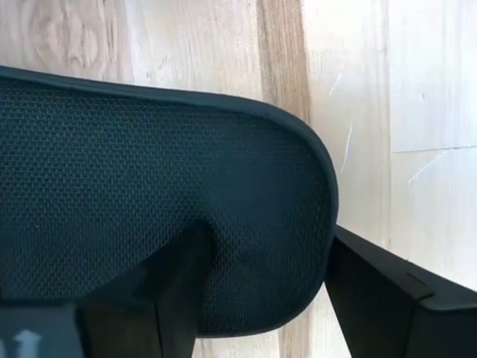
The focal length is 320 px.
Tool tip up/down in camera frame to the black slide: up
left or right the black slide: left
